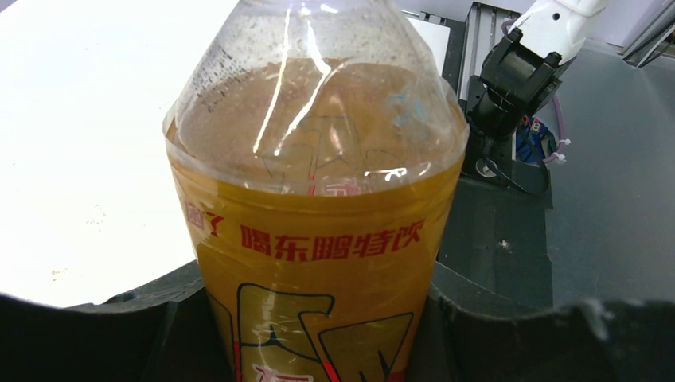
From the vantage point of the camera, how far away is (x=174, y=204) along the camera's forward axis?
404 millimetres

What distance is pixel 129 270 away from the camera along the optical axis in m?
0.363

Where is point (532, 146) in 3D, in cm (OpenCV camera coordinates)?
(28.5, -7.0, 49.4)

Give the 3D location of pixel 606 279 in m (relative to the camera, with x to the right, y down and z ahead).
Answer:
(0.322, 0.100, 0.403)

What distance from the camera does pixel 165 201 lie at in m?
0.405

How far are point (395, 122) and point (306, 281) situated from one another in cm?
3.2

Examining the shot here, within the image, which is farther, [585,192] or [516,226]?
[585,192]

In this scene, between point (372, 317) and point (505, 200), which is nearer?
point (372, 317)

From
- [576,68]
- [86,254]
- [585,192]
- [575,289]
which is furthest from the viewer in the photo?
[576,68]

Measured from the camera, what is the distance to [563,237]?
42.6 cm

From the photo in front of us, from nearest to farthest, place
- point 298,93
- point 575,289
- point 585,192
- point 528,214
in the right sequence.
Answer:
point 298,93
point 575,289
point 528,214
point 585,192

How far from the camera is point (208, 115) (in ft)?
0.203

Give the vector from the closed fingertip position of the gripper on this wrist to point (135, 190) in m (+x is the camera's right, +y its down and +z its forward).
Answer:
(-0.234, -0.023, 0.259)

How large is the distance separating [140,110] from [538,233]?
0.546 metres

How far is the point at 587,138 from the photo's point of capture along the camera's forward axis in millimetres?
514

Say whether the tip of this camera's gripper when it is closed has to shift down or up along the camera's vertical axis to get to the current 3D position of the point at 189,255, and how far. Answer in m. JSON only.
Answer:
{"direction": "down", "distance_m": 0.049}

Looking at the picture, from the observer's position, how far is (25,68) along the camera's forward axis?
1.602 ft

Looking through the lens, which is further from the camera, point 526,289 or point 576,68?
point 576,68

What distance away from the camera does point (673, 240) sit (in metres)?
0.439

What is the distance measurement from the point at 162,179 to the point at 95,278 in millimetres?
130

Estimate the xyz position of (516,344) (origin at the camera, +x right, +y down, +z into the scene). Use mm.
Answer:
(26, 21, 48)

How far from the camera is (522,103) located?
387 mm

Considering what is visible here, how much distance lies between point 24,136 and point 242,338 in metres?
0.526

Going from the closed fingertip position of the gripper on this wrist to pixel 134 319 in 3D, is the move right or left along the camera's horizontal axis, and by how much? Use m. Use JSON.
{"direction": "left", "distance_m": 0.028}

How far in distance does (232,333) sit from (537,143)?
536 millimetres

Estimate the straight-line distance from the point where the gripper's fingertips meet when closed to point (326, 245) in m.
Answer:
0.092

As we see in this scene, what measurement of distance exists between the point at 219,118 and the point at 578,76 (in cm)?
71.0
